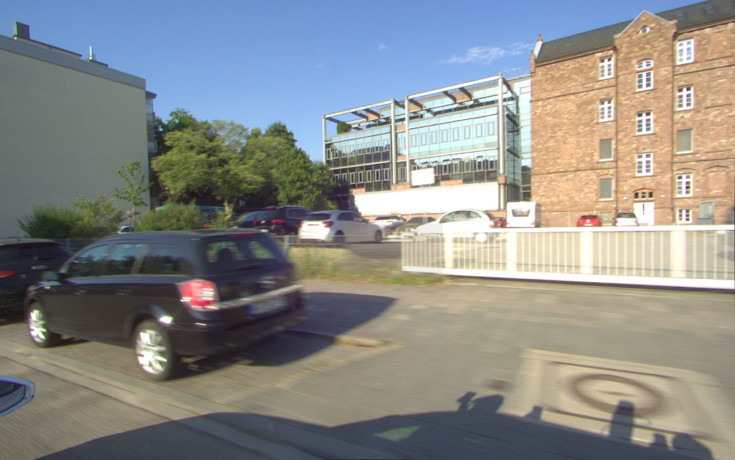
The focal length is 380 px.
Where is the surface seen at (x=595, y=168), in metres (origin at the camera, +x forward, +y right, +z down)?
(37.86, 22.97, -6.58)

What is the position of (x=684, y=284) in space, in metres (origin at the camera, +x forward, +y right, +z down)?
(6.36, 5.36, 0.78)

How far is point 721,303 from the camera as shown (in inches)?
229

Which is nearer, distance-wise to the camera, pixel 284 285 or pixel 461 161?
pixel 284 285

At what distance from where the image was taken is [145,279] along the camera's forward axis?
3.97 meters

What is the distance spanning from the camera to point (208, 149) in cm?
1369

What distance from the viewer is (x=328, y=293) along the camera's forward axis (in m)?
7.87

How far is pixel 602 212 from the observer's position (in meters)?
37.7

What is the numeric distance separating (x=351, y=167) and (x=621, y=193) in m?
32.6

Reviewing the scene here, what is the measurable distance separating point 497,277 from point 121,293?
669cm

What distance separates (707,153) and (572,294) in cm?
3819

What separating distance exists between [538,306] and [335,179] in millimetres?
50844

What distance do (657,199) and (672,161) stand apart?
3.41m

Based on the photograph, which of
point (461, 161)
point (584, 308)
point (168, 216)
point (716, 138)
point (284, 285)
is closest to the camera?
point (284, 285)

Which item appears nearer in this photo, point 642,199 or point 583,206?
point 642,199

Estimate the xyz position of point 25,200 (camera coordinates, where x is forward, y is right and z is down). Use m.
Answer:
(29.81, -27.21, -2.76)

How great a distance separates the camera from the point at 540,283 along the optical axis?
25.7 ft

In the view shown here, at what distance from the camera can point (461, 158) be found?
44898mm

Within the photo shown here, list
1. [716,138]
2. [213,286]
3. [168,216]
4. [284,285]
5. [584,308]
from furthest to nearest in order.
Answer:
1. [716,138]
2. [168,216]
3. [584,308]
4. [284,285]
5. [213,286]

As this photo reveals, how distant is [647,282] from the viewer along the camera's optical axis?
261 inches

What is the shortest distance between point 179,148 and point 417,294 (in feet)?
35.3

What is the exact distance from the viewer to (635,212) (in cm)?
3600

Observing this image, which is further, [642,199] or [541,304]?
[642,199]
